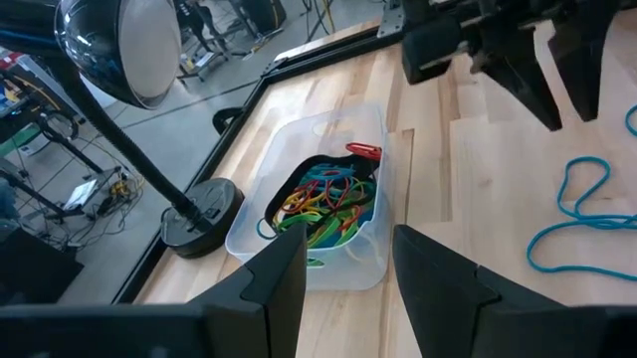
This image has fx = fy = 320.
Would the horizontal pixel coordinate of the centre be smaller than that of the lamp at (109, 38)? No.
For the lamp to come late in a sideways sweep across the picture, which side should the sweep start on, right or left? Right.
